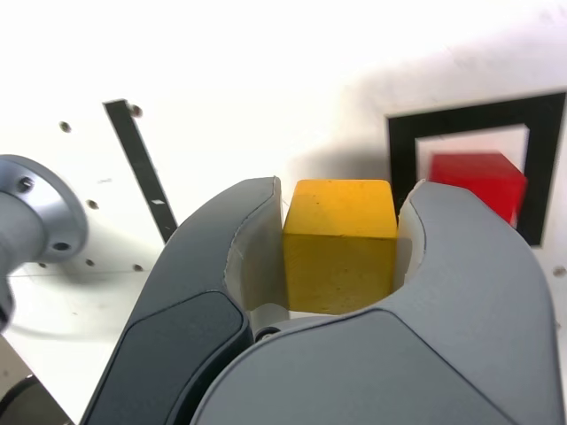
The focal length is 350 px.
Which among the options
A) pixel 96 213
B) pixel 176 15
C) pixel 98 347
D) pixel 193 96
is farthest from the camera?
pixel 98 347

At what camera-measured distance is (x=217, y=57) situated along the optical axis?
21.5cm

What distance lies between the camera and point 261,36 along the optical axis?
0.204 metres

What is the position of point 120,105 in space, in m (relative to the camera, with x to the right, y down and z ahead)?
(-0.114, -0.076, 0.243)

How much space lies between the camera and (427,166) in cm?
22.5

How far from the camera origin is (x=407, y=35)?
0.191m

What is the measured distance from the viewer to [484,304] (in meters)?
0.062

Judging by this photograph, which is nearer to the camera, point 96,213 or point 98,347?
point 96,213

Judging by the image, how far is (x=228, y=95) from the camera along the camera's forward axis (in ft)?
0.740

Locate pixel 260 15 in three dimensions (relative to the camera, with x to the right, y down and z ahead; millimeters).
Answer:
(-11, -114, 199)

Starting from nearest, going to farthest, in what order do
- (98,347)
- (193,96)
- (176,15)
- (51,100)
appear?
(176,15)
(193,96)
(51,100)
(98,347)

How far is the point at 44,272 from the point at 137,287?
10.4cm

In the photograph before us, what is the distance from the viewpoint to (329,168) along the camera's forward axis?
0.238m

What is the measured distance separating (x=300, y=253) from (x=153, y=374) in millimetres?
68

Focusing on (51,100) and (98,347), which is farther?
(98,347)

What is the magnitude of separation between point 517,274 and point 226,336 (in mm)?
59

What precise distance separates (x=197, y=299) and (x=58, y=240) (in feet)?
0.923

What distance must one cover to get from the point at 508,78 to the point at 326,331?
20.2cm

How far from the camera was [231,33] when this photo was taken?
206 millimetres

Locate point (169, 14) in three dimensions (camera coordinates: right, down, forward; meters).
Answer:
(-0.067, -0.120, 0.207)

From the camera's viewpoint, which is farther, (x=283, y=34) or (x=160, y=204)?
(x=160, y=204)

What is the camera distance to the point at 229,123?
9.26 inches
